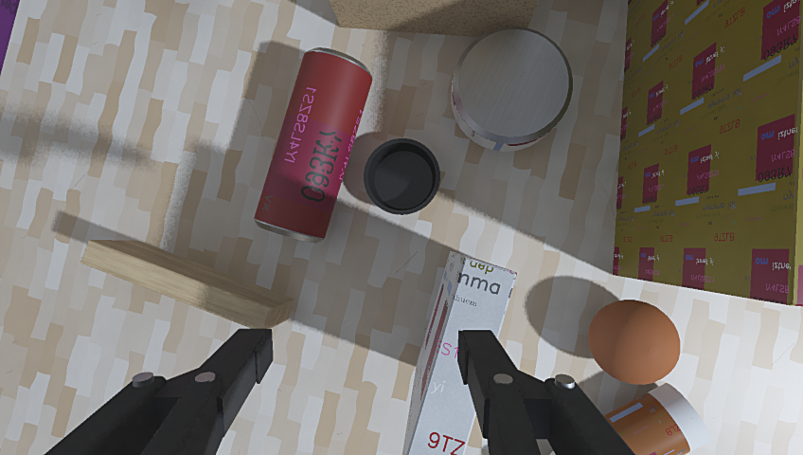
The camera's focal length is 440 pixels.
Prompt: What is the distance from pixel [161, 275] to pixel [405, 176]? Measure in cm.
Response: 18.9

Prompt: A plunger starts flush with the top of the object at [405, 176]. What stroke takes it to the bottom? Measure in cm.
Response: 1.7

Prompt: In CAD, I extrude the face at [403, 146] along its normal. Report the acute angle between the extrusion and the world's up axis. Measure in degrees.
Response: 78

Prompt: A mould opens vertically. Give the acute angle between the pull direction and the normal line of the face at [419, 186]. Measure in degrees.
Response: 0

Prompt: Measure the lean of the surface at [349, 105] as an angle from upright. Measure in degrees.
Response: 37

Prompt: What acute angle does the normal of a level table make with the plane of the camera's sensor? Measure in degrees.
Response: 85

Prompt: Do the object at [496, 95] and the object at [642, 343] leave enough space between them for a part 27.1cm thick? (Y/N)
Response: N

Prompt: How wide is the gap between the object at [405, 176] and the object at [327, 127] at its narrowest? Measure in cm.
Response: 1.3

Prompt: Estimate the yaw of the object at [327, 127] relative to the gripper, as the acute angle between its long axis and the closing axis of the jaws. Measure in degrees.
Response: 74

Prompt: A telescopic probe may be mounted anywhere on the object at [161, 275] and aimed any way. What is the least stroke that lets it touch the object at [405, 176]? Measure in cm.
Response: 9.9

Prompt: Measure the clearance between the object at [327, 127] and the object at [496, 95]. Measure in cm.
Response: 5.9

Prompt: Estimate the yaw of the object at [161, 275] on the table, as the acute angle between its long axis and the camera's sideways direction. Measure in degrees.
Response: 19

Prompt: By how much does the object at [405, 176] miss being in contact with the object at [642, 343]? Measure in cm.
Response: 14.2

